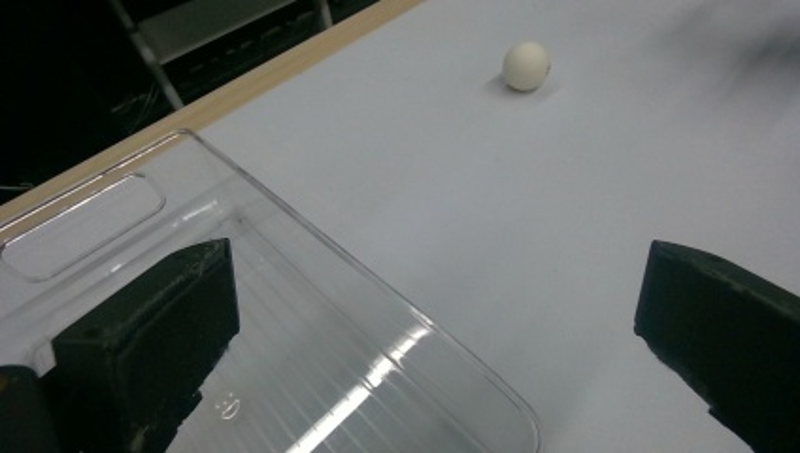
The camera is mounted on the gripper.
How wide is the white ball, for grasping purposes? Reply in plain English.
Approximately 1.5 inches.
